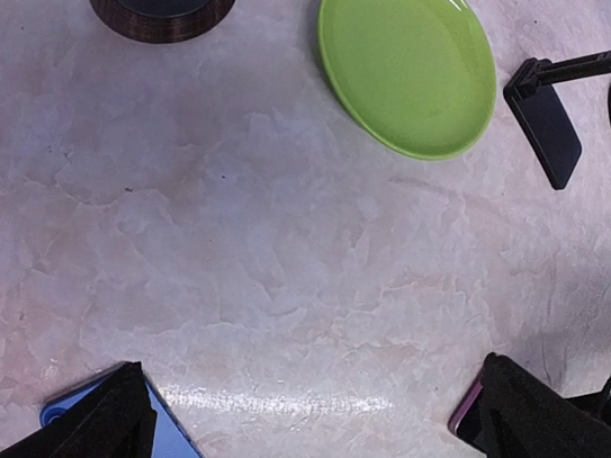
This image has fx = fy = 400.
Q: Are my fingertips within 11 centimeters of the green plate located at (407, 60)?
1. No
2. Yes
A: 1.
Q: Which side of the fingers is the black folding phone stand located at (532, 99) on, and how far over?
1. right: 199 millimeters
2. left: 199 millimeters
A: 1.
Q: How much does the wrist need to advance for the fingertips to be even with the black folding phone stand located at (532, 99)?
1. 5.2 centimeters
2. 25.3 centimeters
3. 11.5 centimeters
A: 2.
